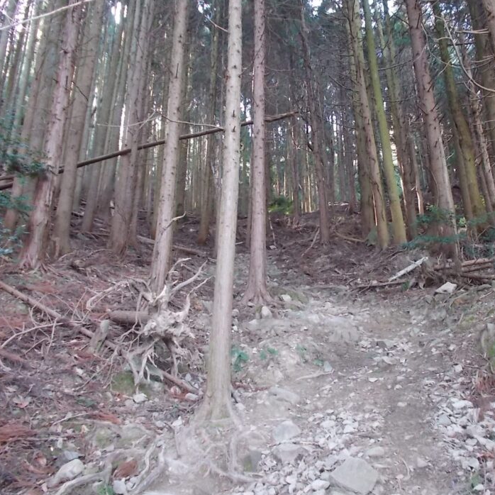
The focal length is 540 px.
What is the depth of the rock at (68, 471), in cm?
272.0
